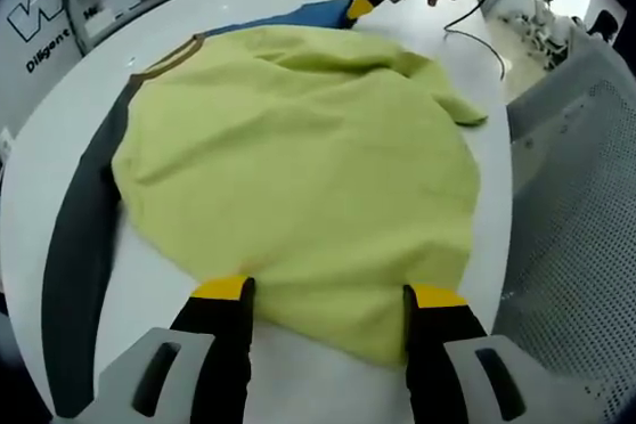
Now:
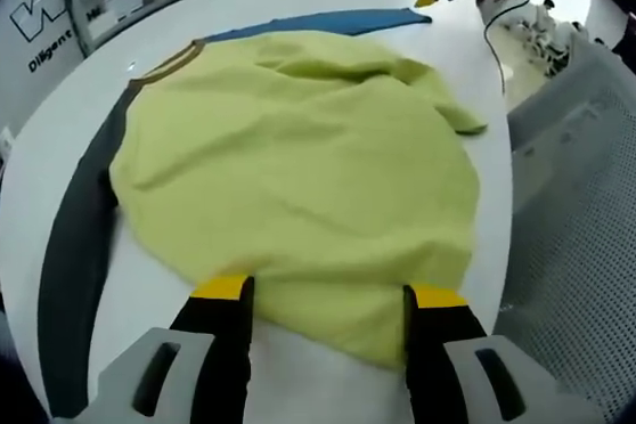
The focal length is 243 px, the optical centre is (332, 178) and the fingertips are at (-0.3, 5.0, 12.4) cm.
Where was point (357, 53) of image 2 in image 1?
[357, 46]
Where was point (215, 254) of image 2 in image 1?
[219, 252]
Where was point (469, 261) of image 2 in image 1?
[467, 259]
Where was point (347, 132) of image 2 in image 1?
[347, 126]
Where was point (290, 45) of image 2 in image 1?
[290, 38]
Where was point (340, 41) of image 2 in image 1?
[340, 34]
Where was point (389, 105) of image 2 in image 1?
[389, 98]
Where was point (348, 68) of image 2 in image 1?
[348, 62]
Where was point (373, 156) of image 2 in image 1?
[374, 148]
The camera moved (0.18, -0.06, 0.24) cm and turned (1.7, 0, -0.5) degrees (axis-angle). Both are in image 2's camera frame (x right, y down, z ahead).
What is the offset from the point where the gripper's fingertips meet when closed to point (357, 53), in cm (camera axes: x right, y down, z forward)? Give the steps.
Same point in image 1: (357, 46)
Lens distortion: too large to triangulate
Estimated depth ~ 23.1 cm
Right of the camera ~ 2.7 cm
Down from the camera ~ -13.3 cm
From the fingertips = (right, down, depth) - fingertips = (2.7, -13.3, 23.1) - (-0.3, 5.0, 12.4) = (3.0, -18.3, 10.7) cm
If I closed now, would that point be between the fingertips? no
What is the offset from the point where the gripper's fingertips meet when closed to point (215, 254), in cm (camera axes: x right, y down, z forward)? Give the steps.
Same point in image 1: (219, 252)
Lens distortion: too large to triangulate
Estimated depth ~ 13.0 cm
Right of the camera ~ -7.0 cm
Down from the camera ~ 4.6 cm
From the fingertips = (right, down, depth) - fingertips = (-7.0, 4.6, 13.0) - (-0.3, 5.0, 12.4) = (-6.7, -0.4, 0.6) cm
If I closed now, would that point be between the fingertips? no
